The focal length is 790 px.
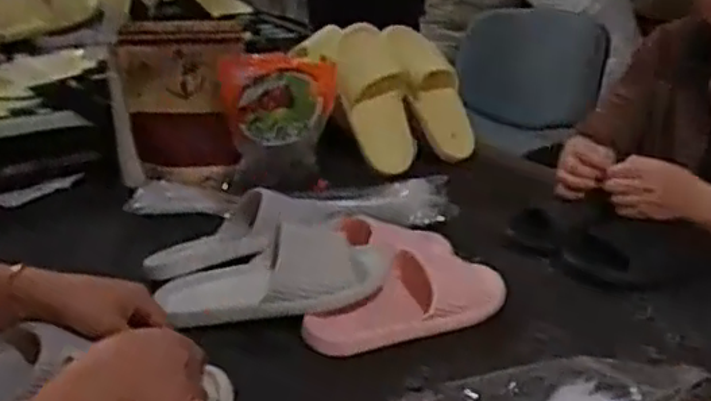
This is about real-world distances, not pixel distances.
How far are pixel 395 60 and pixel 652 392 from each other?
80.7cm

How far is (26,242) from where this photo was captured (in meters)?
1.199

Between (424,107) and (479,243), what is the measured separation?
380 millimetres

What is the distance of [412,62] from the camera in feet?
4.542

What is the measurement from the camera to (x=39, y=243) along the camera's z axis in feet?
3.979

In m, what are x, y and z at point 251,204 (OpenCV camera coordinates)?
(-0.135, 0.005, 1.030)

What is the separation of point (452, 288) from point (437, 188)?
357 mm

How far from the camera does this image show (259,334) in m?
0.824

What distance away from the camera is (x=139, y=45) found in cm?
112.2

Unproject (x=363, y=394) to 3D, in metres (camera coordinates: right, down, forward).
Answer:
(0.008, 0.191, 0.775)

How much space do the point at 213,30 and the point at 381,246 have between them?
1.550 ft

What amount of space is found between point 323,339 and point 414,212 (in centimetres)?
37.5

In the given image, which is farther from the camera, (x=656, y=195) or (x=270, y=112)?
(x=270, y=112)

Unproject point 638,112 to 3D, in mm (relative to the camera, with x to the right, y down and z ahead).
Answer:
(498, -154, 1399)

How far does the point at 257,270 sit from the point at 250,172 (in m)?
0.352

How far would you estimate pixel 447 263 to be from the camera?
91.7 centimetres

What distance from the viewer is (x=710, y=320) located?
0.914m

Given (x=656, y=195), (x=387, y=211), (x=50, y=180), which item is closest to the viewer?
(x=656, y=195)

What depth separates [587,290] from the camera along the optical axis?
0.982 m

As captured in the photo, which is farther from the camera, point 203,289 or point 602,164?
point 602,164

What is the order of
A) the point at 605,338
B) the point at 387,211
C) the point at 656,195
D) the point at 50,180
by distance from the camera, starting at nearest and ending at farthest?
the point at 605,338, the point at 656,195, the point at 387,211, the point at 50,180

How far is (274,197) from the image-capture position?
100.9 centimetres
